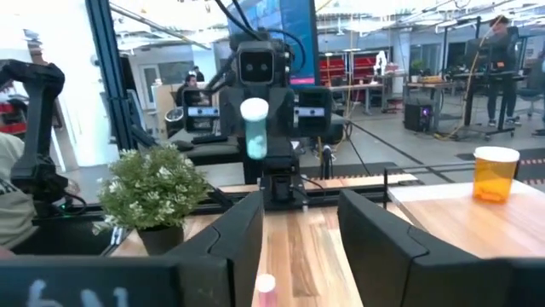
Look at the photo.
What's the depth of pixel x=91, y=235 in this frame? Round it. approx. 0.7 m
What's the depth of pixel x=207, y=61 in this frame? Round it. approx. 4.6 m
What's the depth of pixel x=93, y=143 in this frame? Round it. approx. 4.0 m
What's the depth of pixel x=258, y=240 in this frame? Round it. approx. 0.1 m
What's the depth of pixel x=171, y=41 in this frame? Round it. approx. 4.5 m
What's the depth of pixel x=479, y=51 in this frame? Round it. approx. 4.1 m
Q: distance between pixel x=207, y=61 and pixel x=171, y=41? Round it. approx. 0.6 m
Is pixel x=207, y=246 nearer than 0.1 m to the camera or not? yep
